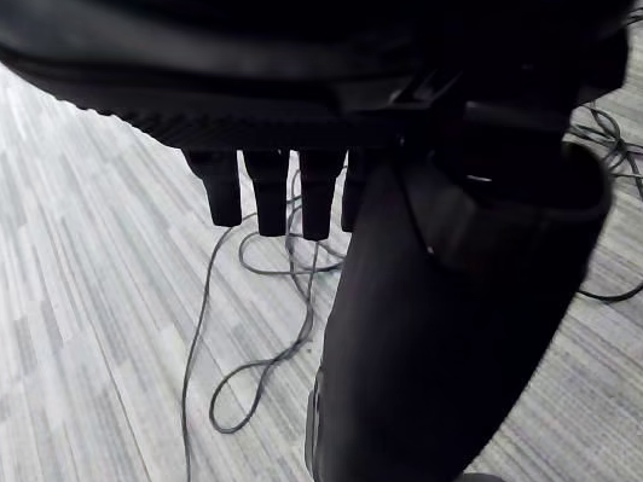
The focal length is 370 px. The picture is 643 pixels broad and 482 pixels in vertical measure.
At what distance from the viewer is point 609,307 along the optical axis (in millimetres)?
502

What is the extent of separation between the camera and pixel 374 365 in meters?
0.066

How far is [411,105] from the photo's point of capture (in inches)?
2.03

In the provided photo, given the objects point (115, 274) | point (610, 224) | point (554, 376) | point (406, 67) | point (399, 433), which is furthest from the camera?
point (115, 274)

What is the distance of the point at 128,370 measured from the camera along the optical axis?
711 mm

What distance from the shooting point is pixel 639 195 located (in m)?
0.569

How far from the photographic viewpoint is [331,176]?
11.3cm

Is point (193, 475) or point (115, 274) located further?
point (115, 274)

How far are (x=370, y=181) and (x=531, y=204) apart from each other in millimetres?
27

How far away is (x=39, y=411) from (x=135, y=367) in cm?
23.1

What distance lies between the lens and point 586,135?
2.135 ft

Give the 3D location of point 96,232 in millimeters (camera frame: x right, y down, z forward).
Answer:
(-587, -21, 960)

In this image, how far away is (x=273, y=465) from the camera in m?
0.534

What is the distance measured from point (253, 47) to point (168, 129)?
0.090ft

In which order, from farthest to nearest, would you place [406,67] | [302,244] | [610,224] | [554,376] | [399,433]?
[302,244], [610,224], [554,376], [399,433], [406,67]

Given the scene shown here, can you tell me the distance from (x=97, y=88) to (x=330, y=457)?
96 mm

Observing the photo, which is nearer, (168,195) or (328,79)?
(328,79)

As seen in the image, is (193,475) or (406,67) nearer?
(406,67)

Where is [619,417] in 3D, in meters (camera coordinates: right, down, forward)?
(0.365, 0.216, 0.435)

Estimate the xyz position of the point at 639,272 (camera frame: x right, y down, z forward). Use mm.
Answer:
(452, 45, 513)

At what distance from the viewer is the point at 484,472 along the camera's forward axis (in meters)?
0.448

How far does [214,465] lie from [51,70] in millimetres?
651

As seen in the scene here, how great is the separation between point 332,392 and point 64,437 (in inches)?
33.10
